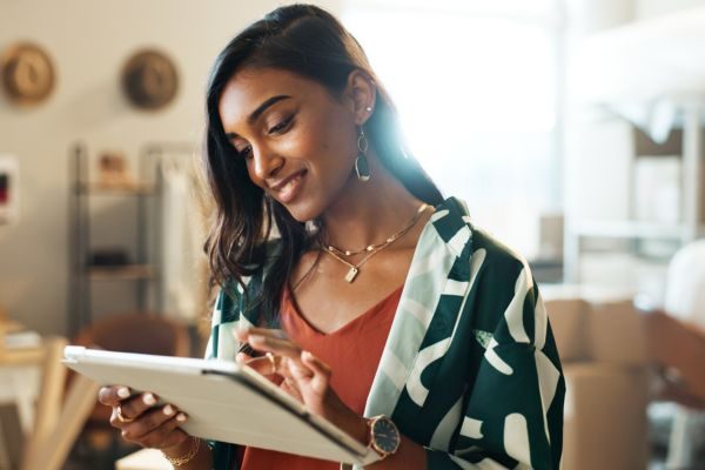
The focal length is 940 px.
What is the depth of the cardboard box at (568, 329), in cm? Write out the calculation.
Edge pixels: (565, 299), (567, 361)
True size ≈ 25.3 cm
Size in the image = √((567 - 565)² + (361 - 299)²) = 62 px
Distance = focal length × true size / size in the image = 940 × 25.3 / 62 = 383.6 cm
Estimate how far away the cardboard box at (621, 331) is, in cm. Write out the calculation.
Edge pixels: (617, 300), (617, 361)
True size ≈ 25.3 cm
Size in the image = 361 - 300 = 61 px
Distance = focal length × true size / size in the image = 940 × 25.3 / 61 = 389.9 cm
